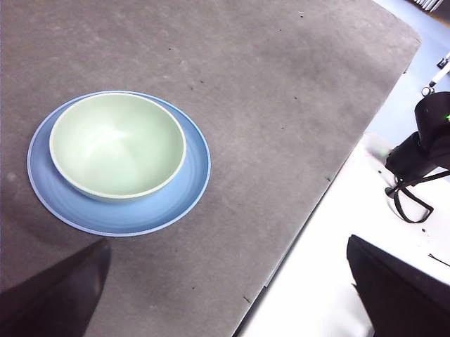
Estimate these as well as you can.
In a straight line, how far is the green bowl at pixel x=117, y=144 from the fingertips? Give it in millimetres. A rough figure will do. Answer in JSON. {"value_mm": 318}
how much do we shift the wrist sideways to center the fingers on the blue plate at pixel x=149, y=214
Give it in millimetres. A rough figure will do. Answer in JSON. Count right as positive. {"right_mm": -94}
